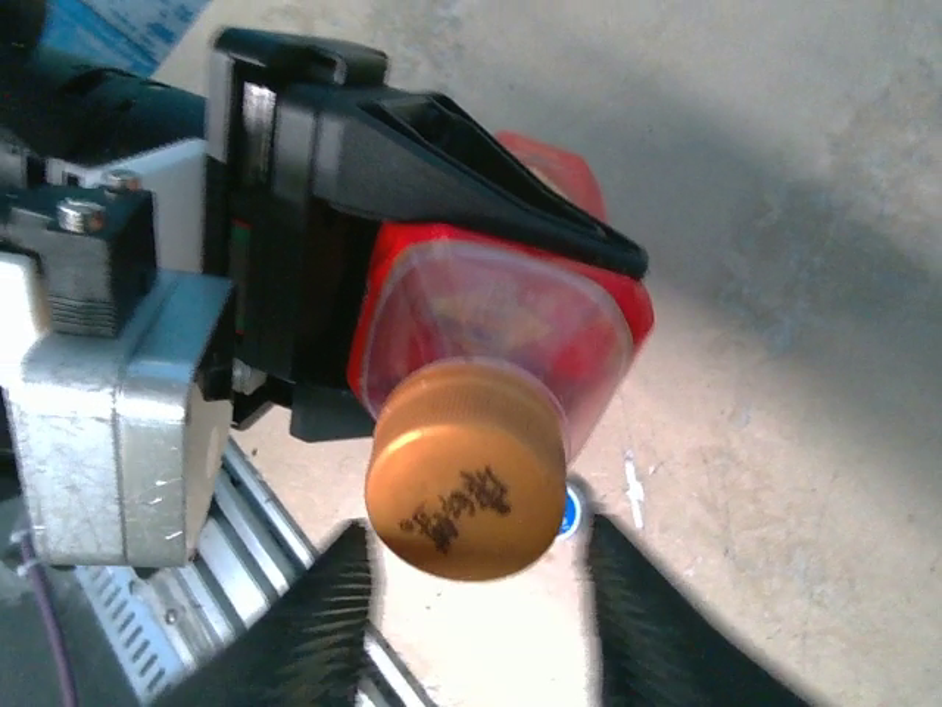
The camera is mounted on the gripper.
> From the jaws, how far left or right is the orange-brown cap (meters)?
Left 0.002 m
